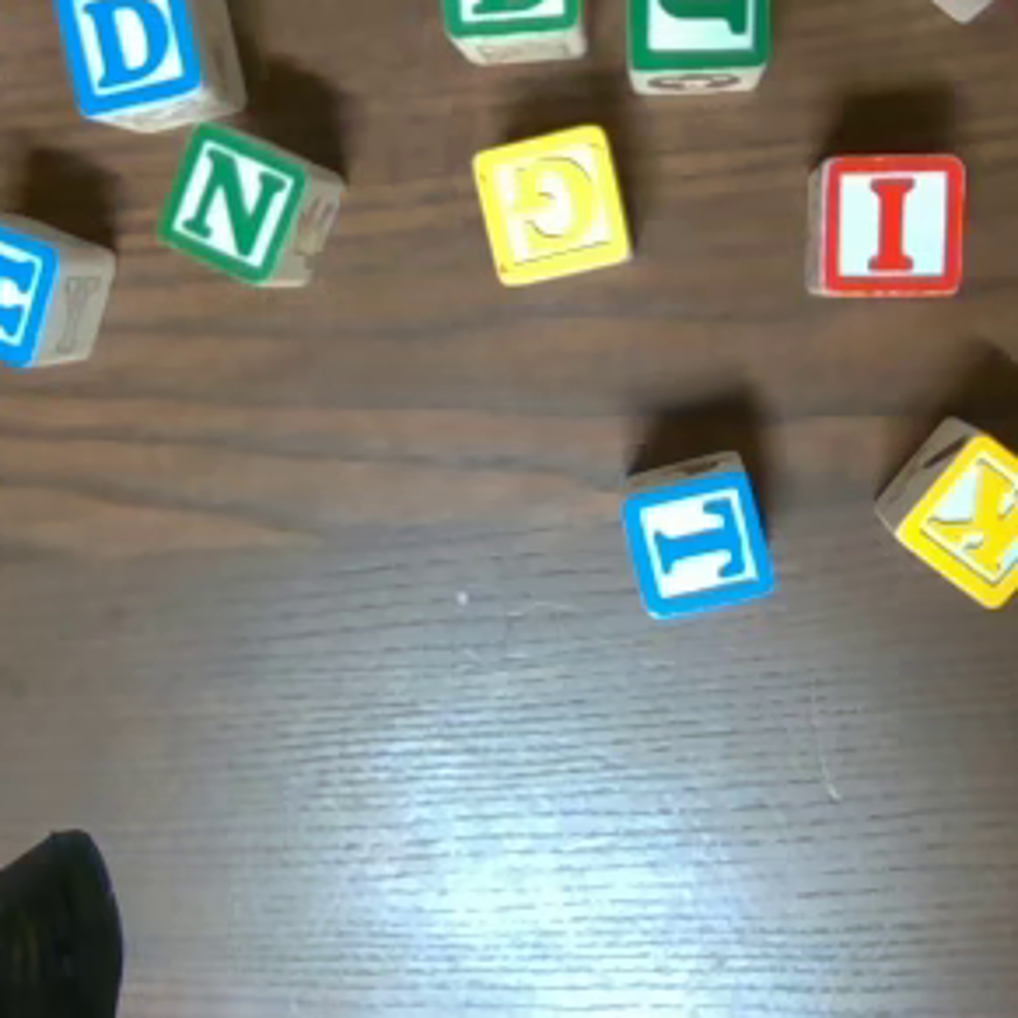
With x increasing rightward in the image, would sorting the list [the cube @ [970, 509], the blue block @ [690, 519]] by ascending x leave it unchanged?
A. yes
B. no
B
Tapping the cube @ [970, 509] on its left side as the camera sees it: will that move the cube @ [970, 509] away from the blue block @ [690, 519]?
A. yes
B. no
A
